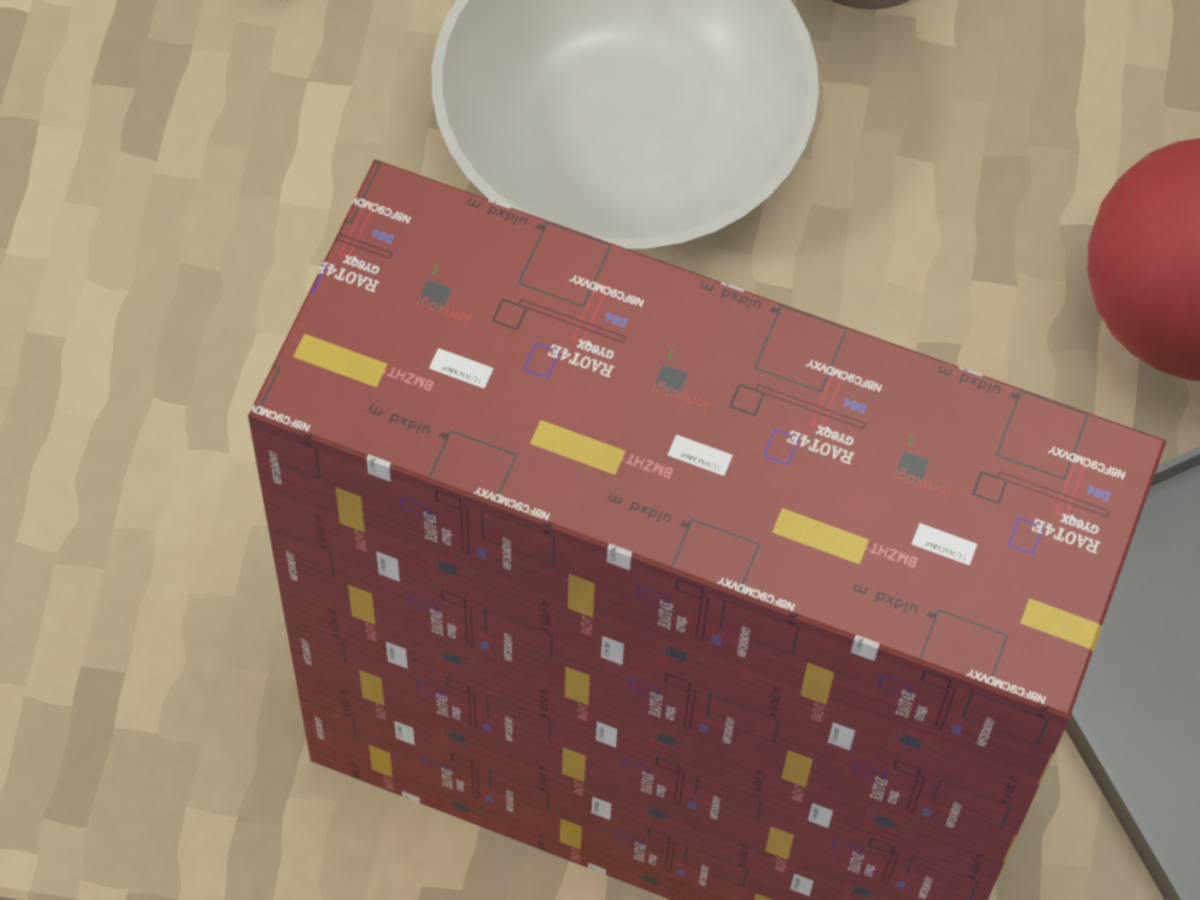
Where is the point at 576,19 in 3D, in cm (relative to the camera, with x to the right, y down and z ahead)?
(-0.7, -12.5, 90.9)

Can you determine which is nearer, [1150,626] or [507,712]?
[507,712]

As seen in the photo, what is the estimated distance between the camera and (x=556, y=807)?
2.538ft

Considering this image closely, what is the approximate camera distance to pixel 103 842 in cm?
80.8

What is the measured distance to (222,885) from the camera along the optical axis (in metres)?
0.803

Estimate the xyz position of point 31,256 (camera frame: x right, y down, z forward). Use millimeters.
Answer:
(-160, -54, 880)

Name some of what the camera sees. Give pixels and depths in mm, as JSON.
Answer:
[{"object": "bowl", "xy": [626, 109], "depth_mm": 900}]

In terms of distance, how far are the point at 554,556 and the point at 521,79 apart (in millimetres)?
297

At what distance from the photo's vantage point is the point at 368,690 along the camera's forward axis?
750mm

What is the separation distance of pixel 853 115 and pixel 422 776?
24.3 centimetres

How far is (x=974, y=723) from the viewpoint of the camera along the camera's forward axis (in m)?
0.627

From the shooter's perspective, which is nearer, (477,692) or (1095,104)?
(477,692)

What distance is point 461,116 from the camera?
0.880m

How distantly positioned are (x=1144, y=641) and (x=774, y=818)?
159mm

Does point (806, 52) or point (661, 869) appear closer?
point (661, 869)

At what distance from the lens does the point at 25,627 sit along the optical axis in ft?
2.731

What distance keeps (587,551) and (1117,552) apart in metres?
0.105

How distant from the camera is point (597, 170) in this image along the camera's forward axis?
2.925ft
